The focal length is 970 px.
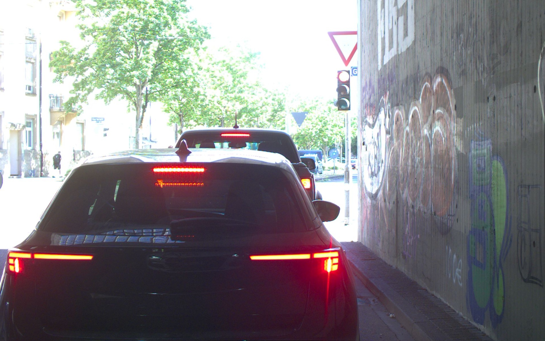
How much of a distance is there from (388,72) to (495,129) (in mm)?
6083

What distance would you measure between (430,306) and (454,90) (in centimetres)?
205

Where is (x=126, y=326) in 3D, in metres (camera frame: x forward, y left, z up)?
(4.25, 0.63, -0.69)

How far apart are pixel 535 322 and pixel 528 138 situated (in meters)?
1.25

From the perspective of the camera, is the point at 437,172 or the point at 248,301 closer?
the point at 248,301

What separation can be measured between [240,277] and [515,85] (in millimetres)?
3421

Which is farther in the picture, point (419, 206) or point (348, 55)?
point (348, 55)

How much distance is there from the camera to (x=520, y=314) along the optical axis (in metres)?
6.79

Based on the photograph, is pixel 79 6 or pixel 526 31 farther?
pixel 79 6

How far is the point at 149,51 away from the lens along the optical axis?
5840 cm

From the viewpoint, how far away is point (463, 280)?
8.64m

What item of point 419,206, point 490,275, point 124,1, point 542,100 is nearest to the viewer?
point 542,100

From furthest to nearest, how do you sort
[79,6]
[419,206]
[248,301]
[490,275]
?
[79,6], [419,206], [490,275], [248,301]

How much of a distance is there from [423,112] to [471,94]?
2303 millimetres

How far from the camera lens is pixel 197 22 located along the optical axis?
5712 centimetres

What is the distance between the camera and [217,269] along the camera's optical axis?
4.28 meters

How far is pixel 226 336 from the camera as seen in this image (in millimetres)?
4215

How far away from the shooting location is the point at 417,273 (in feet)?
36.3

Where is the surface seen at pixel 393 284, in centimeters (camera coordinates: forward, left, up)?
(1081, -137, -130)

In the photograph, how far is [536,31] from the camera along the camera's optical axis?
6392 mm

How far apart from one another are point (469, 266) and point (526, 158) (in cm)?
195

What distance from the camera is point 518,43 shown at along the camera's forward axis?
22.5 feet

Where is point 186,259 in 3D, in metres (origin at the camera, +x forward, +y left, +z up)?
(4.30, 0.37, -0.41)
